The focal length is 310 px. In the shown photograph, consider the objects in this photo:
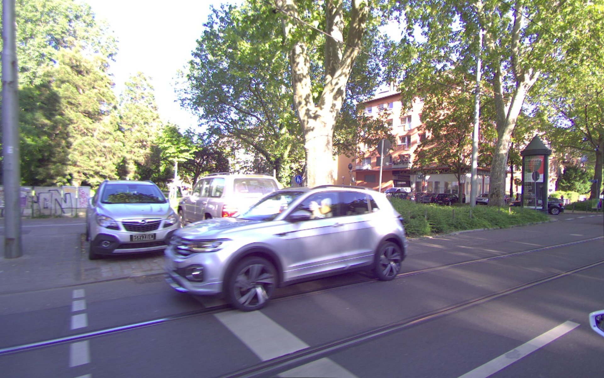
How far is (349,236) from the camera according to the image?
4756 mm

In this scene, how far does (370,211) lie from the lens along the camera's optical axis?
5.85 meters

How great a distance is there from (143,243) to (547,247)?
10.4 metres

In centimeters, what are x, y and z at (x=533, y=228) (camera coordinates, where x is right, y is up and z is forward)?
(996, -157, 1347)

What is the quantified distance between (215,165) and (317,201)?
149 feet

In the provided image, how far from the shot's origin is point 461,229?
12726mm

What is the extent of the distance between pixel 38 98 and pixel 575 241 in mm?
40915

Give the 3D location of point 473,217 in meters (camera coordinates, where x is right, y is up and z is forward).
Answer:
(7.76, -1.15, 14.17)

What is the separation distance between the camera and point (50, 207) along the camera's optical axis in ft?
40.7

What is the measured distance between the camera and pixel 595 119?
3357 centimetres

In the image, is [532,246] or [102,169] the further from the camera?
[102,169]

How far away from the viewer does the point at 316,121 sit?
10.8m

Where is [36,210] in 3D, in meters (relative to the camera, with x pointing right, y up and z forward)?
(-10.49, -0.74, 12.16)

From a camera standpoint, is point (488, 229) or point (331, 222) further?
point (488, 229)

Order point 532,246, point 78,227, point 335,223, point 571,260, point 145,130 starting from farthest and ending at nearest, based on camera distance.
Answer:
point 145,130 > point 78,227 > point 532,246 > point 571,260 > point 335,223

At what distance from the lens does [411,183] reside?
4656 centimetres

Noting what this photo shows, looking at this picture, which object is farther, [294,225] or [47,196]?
[47,196]

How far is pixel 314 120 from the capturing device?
35.4 ft

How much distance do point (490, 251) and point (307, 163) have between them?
238 inches

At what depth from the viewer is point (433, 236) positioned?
11103mm

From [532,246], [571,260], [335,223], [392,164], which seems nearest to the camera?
[335,223]

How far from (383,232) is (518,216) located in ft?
51.8

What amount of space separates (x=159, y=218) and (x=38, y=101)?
1420 inches
